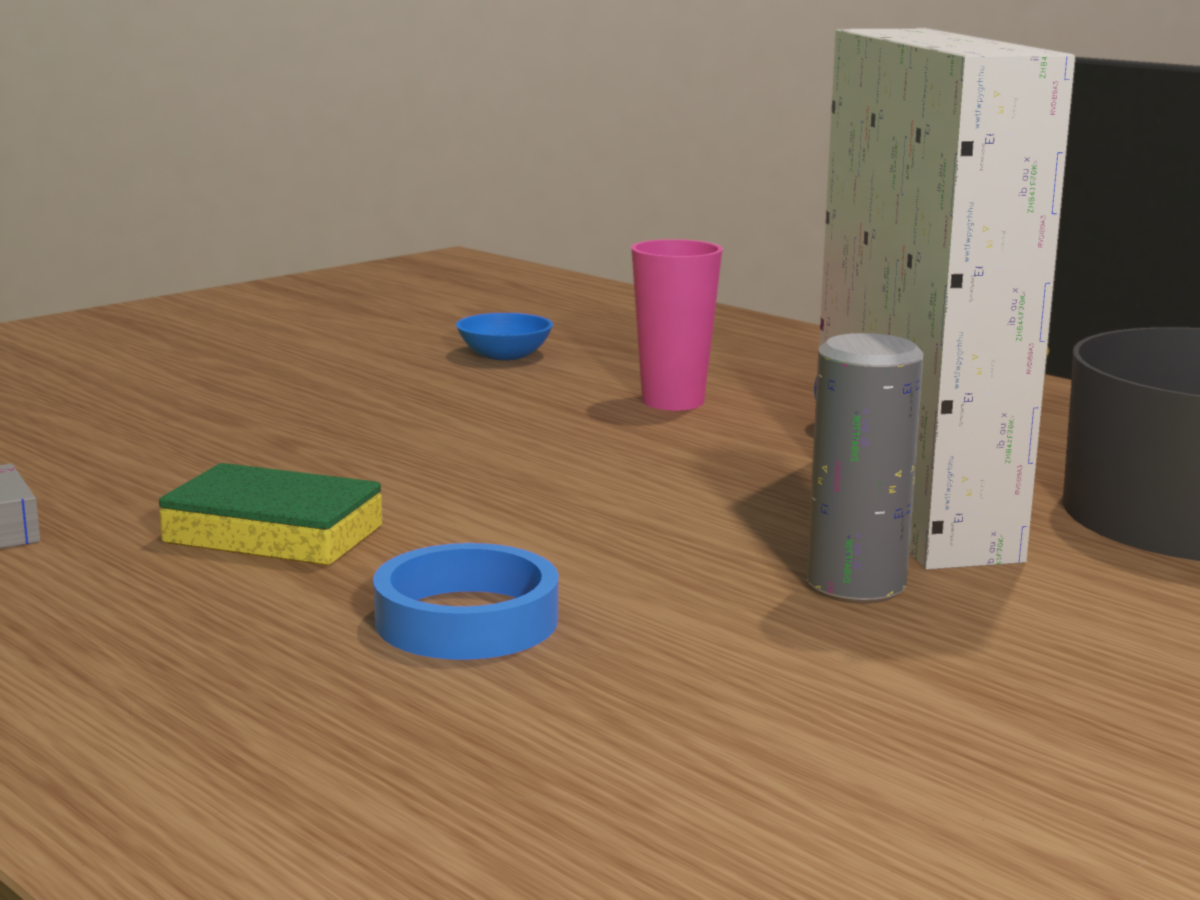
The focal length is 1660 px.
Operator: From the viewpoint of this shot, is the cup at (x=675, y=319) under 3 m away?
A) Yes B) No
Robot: A
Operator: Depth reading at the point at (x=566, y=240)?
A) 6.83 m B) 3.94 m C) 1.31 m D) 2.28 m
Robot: B
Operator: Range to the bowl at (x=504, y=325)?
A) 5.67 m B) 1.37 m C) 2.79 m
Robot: B
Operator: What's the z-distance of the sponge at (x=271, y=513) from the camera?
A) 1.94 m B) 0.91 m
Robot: B
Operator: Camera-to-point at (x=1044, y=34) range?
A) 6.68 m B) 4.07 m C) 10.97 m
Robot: B
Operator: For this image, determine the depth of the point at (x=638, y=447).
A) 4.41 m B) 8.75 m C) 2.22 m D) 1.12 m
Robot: D
